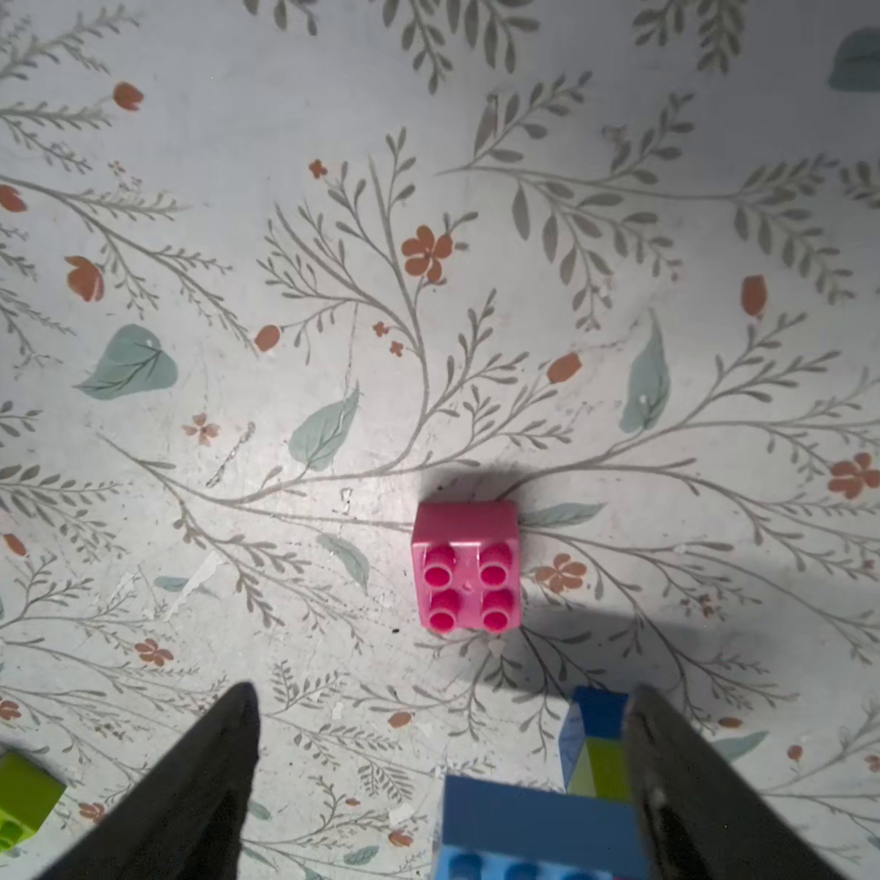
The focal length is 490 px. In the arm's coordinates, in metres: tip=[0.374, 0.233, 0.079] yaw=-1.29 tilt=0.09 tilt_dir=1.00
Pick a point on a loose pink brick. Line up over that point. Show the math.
Loose pink brick: at (468, 567)
Where the gripper would land: (461, 546)
Offset right in the image ≈ 0.001 m
Offset up in the image ≈ -0.007 m
Image right, in the arm's axes = (cos(yaw), sin(yaw)) = (cos(-1.29), sin(-1.29)) = (0.277, -0.961)
Image up, in the arm's axes = (-sin(yaw), cos(yaw)) = (0.961, 0.277)
Move = offset right · image right + offset up · image up = 0.001 · (0.277, -0.961) + (-0.007) · (0.961, 0.277) = (-0.006, -0.003) m
New position = tip + move = (0.374, 0.233) + (-0.006, -0.003) = (0.368, 0.230) m
Length of the move = √((-0.006)² + (-0.003)²) = 0.007 m
Lined up before moving (within 0.02 m)? 0.007 < 0.02, so yes
